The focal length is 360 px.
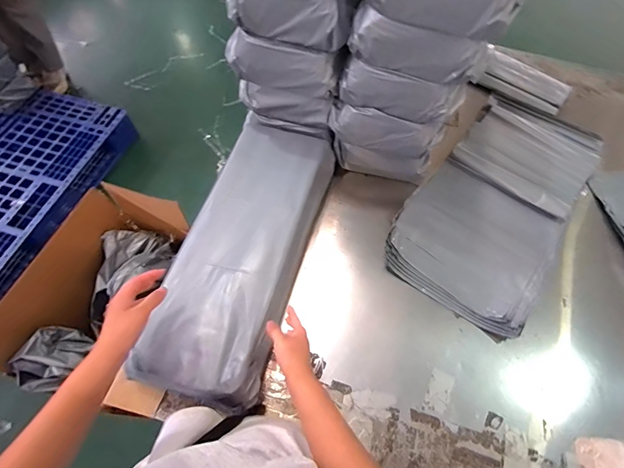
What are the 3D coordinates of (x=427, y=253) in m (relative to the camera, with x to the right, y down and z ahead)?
(0.279, 0.046, 0.848)

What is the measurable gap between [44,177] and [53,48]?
896 mm

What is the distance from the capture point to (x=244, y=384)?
2.081 feet

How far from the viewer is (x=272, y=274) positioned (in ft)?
2.373

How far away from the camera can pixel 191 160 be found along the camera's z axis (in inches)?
81.28

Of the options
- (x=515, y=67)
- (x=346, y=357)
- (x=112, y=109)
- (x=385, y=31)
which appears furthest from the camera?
(x=112, y=109)

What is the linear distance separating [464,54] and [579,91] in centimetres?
81.3

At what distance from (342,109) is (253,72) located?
0.211m

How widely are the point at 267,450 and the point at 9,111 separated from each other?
88.26 inches

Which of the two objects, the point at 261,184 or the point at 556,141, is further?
the point at 556,141

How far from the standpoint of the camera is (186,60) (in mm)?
2380

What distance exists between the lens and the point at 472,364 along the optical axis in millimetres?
739

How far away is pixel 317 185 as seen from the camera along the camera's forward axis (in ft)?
2.836

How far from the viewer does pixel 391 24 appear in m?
0.597

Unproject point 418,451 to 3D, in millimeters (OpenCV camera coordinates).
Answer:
(202, 410, 666)

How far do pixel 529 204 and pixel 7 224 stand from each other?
6.529 feet

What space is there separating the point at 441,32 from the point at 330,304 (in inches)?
22.35

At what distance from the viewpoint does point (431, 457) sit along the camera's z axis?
66.0cm

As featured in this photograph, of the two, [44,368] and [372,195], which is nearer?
[44,368]

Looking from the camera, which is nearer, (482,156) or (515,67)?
(482,156)

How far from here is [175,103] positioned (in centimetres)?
212.4

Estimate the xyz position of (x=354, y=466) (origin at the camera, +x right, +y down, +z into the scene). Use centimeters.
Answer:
(5.3, 28.2, 43.4)

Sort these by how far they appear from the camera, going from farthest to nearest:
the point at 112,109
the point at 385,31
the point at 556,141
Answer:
the point at 112,109 > the point at 556,141 > the point at 385,31
